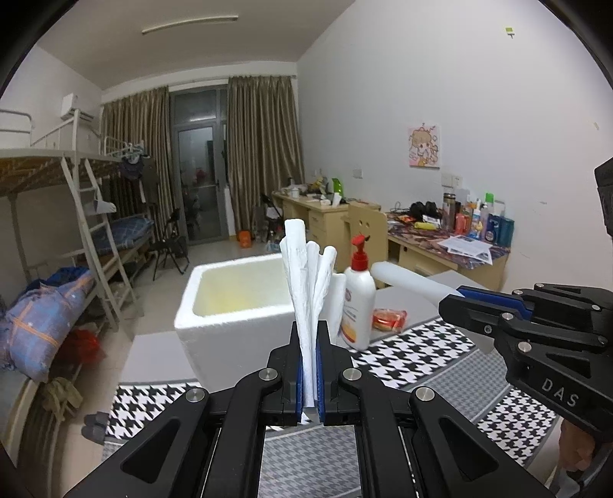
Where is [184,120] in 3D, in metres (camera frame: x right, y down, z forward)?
(-1.957, -2.306, 2.823)

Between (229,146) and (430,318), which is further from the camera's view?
(229,146)

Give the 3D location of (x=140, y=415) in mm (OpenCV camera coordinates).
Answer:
(-255, 225, 235)

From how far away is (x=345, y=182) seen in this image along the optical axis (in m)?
2.462

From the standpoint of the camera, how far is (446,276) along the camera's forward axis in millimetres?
639

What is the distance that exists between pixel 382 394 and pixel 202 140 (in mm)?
4002

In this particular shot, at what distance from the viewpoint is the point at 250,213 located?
3.533 metres

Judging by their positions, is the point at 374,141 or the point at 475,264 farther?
the point at 374,141

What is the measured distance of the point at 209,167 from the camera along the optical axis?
3268mm

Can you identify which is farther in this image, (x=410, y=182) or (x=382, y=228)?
(x=410, y=182)

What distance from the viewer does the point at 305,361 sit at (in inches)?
3.77

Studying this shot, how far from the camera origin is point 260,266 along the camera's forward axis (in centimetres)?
37.1

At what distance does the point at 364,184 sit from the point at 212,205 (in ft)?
8.205

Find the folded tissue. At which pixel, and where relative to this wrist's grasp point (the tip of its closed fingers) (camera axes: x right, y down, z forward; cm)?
(308, 284), offset (0.0, -2.6, -0.6)

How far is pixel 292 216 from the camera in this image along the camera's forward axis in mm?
2720

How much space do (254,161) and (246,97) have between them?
110.9cm

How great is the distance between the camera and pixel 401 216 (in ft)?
4.526

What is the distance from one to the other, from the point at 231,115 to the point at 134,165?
1715 millimetres
